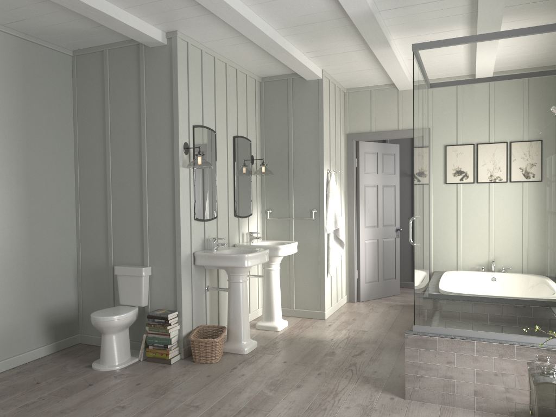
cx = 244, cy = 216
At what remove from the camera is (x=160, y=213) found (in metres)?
4.17

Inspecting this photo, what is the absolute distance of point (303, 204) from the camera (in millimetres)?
5458

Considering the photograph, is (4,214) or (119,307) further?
(119,307)

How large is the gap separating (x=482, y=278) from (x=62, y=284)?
3481 mm

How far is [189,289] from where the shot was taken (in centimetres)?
422

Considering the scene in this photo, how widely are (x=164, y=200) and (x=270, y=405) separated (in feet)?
6.25

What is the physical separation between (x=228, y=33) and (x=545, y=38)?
2.36m

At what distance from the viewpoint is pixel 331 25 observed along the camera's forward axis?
394 centimetres

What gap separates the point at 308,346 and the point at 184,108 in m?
2.42

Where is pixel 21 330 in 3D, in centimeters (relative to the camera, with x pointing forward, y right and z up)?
(403, -187, -96)

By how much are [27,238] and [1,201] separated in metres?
0.40

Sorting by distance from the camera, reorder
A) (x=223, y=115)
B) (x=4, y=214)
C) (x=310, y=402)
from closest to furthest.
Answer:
(x=310, y=402), (x=4, y=214), (x=223, y=115)

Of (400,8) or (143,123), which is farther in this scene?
(143,123)

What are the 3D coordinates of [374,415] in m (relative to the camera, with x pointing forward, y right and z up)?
(2.99, 0.81, -1.24)

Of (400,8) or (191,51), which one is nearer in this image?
(400,8)

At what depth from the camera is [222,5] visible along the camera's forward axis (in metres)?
3.28

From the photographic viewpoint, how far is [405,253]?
723 cm

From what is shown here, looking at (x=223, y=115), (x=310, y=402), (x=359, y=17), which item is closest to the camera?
(x=310, y=402)

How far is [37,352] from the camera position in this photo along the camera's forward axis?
4.15 metres

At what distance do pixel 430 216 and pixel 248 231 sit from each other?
2472 millimetres

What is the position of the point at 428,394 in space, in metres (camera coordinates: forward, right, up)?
(3.15, 1.21, -1.17)

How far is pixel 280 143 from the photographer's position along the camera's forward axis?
5546 millimetres

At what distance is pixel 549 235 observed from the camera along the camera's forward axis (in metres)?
2.87
